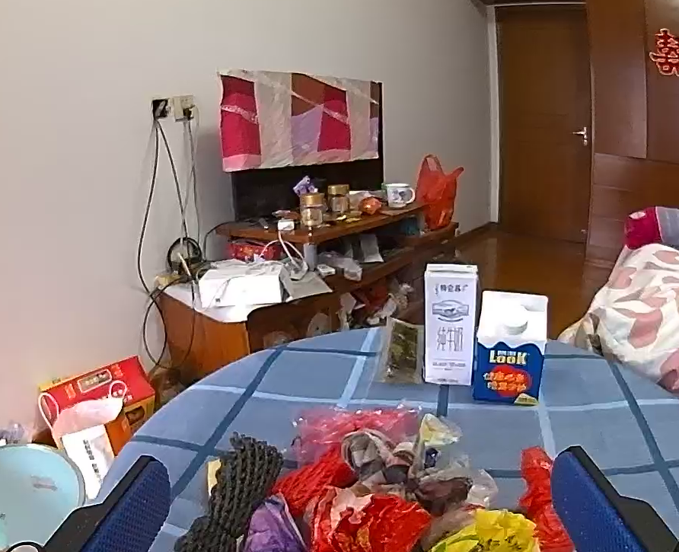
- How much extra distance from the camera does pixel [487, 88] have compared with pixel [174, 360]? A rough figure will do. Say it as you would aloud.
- Two hundred twelve centimetres.
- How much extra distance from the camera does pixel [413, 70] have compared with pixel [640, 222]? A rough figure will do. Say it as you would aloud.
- One hundred thirty-four centimetres.
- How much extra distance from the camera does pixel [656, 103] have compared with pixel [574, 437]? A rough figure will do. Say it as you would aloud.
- Two hundred thirteen centimetres.
